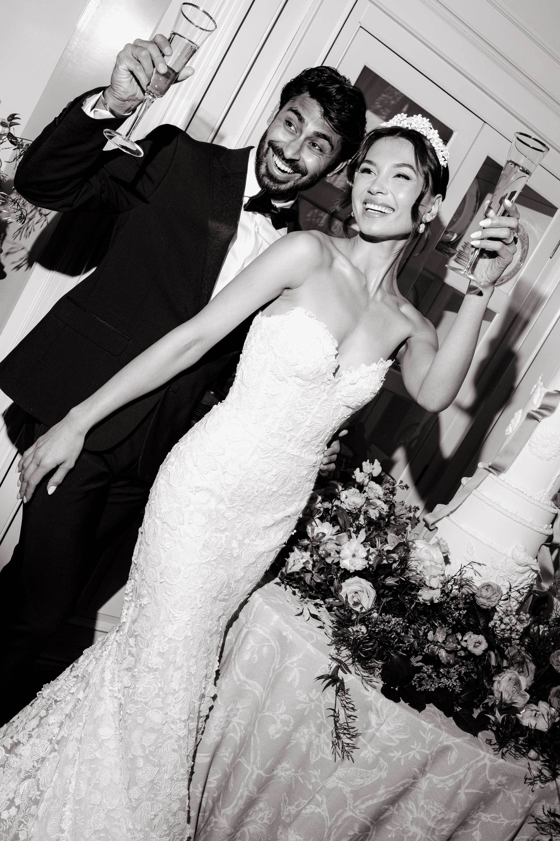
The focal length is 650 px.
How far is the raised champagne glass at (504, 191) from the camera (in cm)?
108.0
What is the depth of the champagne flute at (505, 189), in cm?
108.0
